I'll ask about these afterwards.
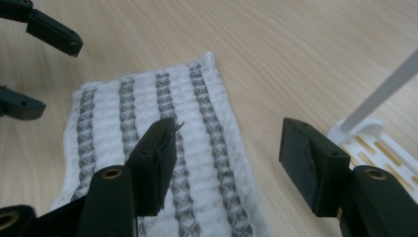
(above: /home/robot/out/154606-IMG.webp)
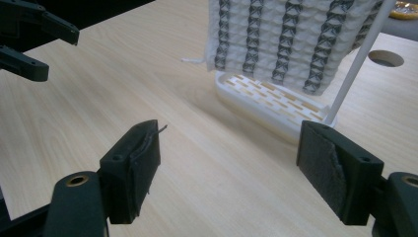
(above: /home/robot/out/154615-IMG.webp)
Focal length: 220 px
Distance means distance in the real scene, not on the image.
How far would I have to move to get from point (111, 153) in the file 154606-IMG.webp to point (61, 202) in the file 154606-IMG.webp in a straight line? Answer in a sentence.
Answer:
The segment joining point (111, 153) in the file 154606-IMG.webp and point (61, 202) in the file 154606-IMG.webp has a length of 1.9 inches.
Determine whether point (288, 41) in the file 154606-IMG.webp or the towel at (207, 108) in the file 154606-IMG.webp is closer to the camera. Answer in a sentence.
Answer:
For point (288, 41) in the file 154606-IMG.webp versus the towel at (207, 108) in the file 154606-IMG.webp, closer to the camera is the towel at (207, 108) in the file 154606-IMG.webp.
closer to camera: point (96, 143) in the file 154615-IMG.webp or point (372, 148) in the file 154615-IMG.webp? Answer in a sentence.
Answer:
Looking at point (96, 143) in the file 154615-IMG.webp and point (372, 148) in the file 154615-IMG.webp, the camera sits closer to point (372, 148) in the file 154615-IMG.webp.
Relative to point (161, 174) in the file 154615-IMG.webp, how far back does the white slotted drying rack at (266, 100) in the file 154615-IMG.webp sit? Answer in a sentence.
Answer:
The white slotted drying rack at (266, 100) in the file 154615-IMG.webp is more remote from the camera than point (161, 174) in the file 154615-IMG.webp by 1.8 inches.
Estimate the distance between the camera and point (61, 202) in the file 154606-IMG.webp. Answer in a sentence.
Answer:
Point (61, 202) in the file 154606-IMG.webp appears at a camera distance of 6.0 inches.
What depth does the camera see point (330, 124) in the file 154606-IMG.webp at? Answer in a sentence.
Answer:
Looking through the camera, point (330, 124) in the file 154606-IMG.webp is about 7.4 inches away.
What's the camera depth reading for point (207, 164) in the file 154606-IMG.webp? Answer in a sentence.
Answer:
Point (207, 164) in the file 154606-IMG.webp has a depth from the camera of 6.6 inches.
